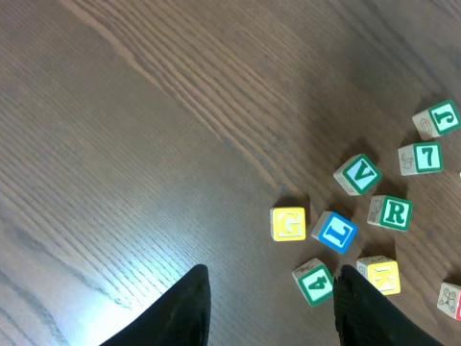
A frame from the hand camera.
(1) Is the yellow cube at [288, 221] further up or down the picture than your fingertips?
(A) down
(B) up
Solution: B
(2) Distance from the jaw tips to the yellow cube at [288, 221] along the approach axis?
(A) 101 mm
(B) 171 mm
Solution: B
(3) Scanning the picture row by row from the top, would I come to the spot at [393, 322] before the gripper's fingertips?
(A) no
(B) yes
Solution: A
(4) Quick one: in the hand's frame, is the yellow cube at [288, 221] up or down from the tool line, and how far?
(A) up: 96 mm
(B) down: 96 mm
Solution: B
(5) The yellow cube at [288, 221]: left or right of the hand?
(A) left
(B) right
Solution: B
